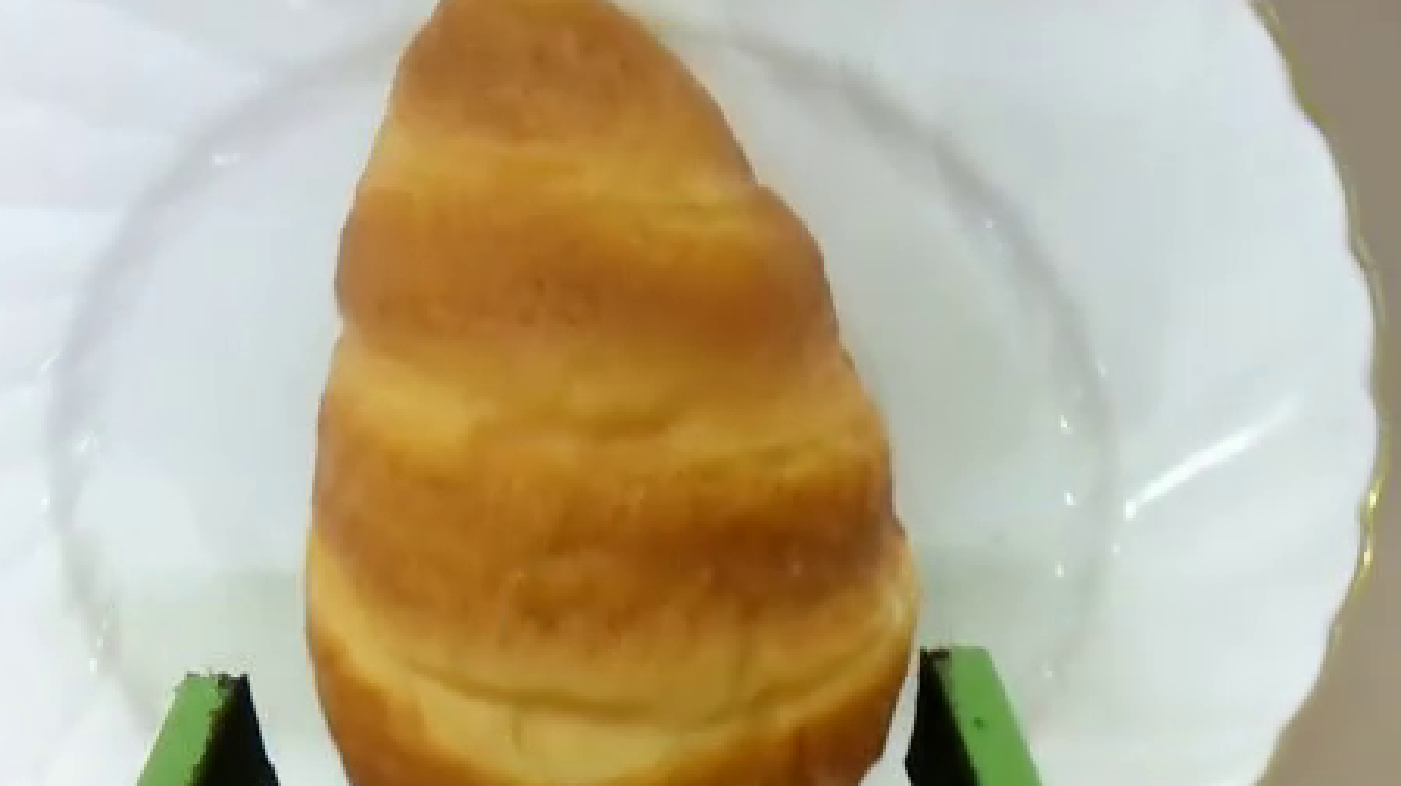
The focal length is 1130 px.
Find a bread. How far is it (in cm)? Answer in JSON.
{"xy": [613, 575], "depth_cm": 10.3}
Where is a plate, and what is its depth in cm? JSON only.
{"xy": [968, 38], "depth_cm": 10.7}
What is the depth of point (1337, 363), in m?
0.12
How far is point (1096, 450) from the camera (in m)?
0.13
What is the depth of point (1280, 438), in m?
0.12
